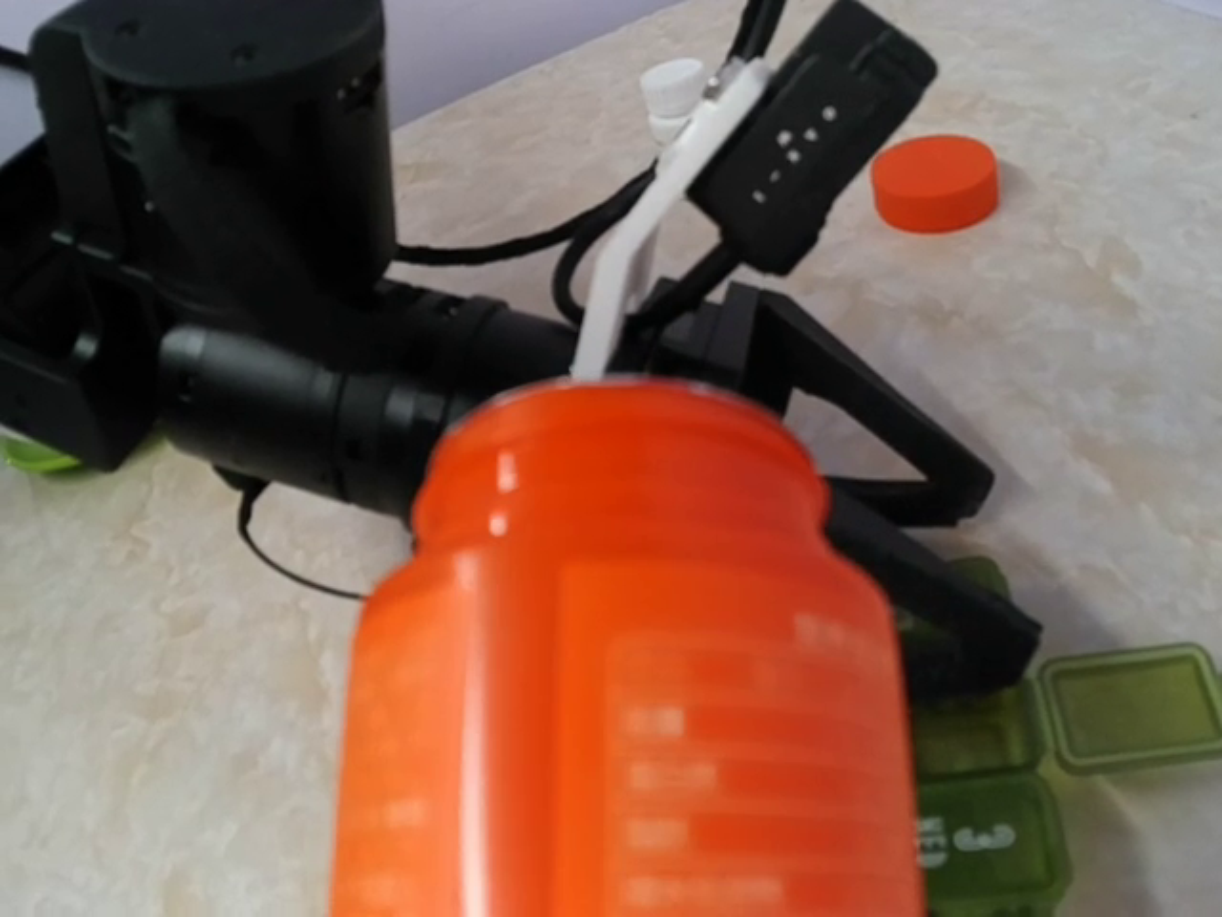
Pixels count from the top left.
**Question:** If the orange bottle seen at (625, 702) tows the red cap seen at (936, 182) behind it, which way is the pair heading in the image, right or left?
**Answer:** left

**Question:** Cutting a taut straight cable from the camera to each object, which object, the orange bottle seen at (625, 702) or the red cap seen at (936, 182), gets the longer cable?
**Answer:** the red cap

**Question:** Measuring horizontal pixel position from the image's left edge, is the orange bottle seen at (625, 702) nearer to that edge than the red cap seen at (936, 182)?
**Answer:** yes

